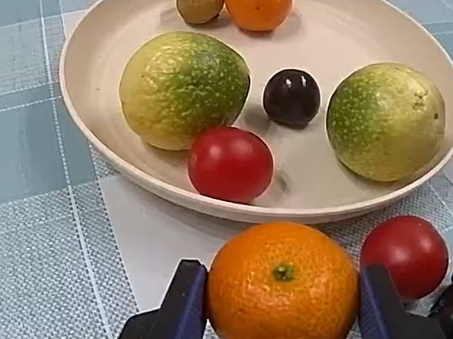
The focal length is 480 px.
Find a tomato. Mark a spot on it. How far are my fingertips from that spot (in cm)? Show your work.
Where the fingertips would meet: pixel (281, 274), depth ≈ 13.1 cm
Tomato: pixel (228, 159), depth ≈ 16.9 cm
Forward = object depth − fingertip depth = 16.9 − 13.1 = 3.8 cm
Right of the fingertips ≈ -1.9 cm
Down from the fingertips ≈ -3.1 cm
Total distance = √(forward² + right² + down²) = √(3.8² + (-1.9)² + (-3.1)²) = 5.3 cm
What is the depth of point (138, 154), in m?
0.195
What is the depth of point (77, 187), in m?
0.184
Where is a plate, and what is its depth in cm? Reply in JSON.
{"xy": [335, 30], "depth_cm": 28.9}
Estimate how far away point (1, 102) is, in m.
0.210
